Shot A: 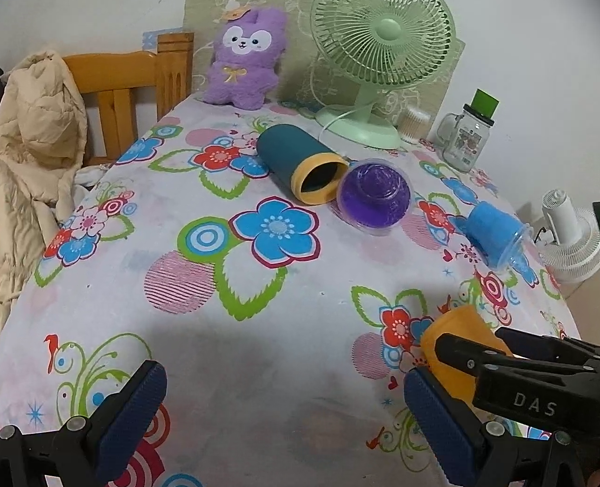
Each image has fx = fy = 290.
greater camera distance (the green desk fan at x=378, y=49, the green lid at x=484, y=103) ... The green lid.
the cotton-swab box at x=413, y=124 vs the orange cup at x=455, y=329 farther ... The cotton-swab box.
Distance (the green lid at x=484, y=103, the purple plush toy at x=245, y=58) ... 46.4 centimeters.
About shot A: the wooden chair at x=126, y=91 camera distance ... 49.8 centimeters.
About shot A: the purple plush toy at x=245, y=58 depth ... 43.7 centimeters.
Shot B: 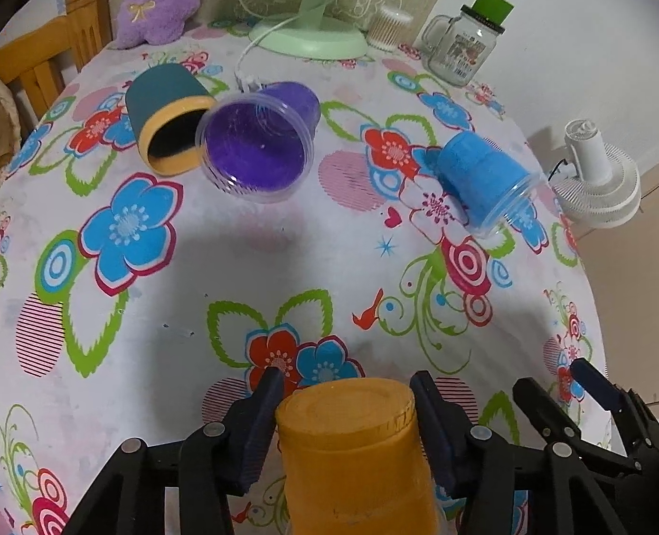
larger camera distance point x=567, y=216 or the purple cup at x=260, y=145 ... Point x=567, y=216.
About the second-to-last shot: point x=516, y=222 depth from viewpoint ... 28.4 centimeters.
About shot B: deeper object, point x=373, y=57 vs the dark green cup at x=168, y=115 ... Point x=373, y=57.
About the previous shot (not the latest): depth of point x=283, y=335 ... 19.3 centimeters.
